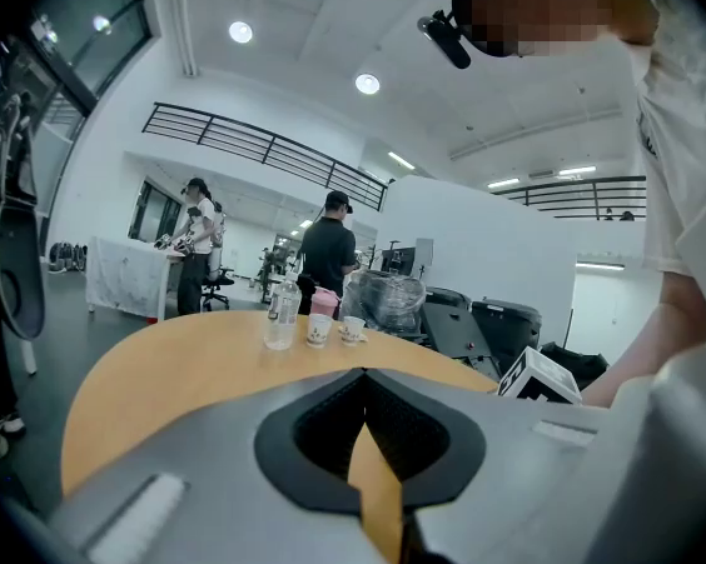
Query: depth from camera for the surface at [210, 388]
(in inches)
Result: 9.4
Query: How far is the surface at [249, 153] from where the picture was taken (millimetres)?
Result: 3253
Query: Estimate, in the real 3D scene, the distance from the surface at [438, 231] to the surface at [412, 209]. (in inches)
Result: 37.6
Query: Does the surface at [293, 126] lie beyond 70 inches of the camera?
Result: yes
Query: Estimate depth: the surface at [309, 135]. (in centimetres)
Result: 379.9
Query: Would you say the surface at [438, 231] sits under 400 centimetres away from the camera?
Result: yes
